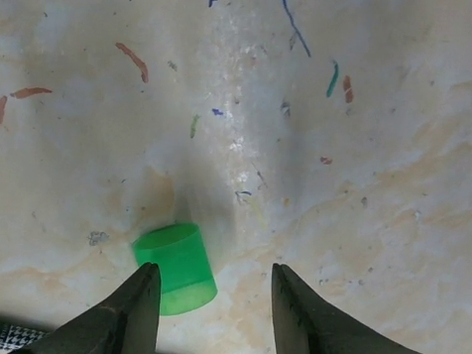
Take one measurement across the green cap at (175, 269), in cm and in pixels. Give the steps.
Actual size ≈ 3.3 cm
Endpoints: (163, 228), (187, 310)
Apparent size = √((187 − 163)² + (310 − 228)²) = 85 px
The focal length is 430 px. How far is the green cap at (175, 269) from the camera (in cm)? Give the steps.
Distance from the camera = focal length × actual size / apparent size = 430 × 3.3 / 85 = 16.7 cm
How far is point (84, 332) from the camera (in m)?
0.08
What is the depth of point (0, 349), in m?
0.17
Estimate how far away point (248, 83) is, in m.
0.15
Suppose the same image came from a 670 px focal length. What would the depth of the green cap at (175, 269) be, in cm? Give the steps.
Distance from the camera = focal length × actual size / apparent size = 670 × 3.3 / 85 = 26.0 cm
